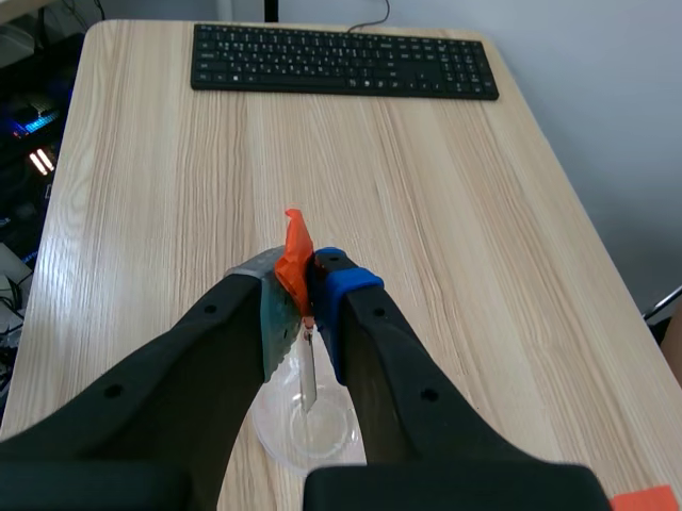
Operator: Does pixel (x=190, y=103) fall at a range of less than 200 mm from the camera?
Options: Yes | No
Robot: No
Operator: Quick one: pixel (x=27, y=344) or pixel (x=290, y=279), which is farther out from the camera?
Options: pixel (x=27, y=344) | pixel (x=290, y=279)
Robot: pixel (x=27, y=344)
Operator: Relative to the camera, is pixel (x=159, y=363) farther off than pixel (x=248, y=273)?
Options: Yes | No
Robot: No
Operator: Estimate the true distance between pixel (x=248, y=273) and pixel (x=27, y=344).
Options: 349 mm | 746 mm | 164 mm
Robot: 349 mm
